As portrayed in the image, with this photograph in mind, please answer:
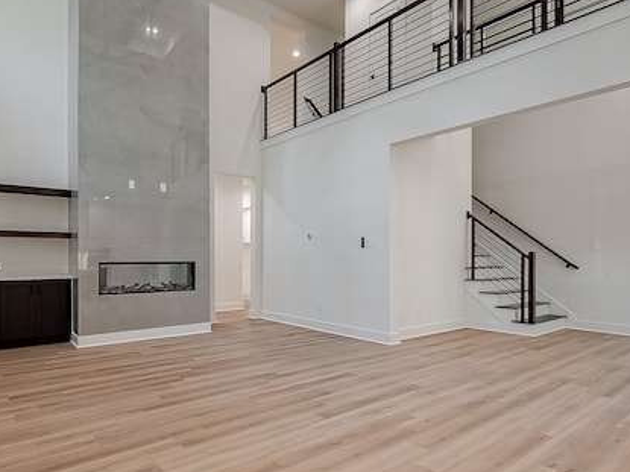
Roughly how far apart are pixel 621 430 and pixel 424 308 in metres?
3.25

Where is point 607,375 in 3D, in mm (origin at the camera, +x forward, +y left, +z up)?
(4306, -2680, -1314)

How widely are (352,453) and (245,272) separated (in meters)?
8.44

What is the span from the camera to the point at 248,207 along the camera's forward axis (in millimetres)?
10392

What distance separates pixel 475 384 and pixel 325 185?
3637mm

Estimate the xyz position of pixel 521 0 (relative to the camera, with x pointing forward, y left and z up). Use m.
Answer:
(8.44, -3.61, 4.19)

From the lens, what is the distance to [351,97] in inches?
324

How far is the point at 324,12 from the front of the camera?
9030 millimetres

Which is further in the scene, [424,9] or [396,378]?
[424,9]

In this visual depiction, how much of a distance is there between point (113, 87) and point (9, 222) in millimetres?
2236

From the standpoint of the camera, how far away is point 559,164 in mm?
7400

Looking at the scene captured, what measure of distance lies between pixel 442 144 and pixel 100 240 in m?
4.93

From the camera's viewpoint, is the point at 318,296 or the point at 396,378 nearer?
the point at 396,378

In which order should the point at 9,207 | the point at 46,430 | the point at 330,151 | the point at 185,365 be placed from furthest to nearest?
the point at 330,151 > the point at 9,207 > the point at 185,365 > the point at 46,430

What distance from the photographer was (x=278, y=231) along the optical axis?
7383 mm

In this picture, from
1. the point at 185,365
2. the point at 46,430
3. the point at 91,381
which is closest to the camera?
the point at 46,430

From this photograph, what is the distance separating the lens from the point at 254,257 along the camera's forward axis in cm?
773

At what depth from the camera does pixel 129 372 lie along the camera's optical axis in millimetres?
3908

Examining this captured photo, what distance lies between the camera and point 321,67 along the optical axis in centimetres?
934

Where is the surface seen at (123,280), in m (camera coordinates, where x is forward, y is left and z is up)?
(5.56, 2.64, -0.61)

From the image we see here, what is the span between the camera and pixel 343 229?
6.27m

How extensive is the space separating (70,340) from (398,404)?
4.29 meters

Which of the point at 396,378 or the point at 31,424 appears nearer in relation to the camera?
the point at 31,424
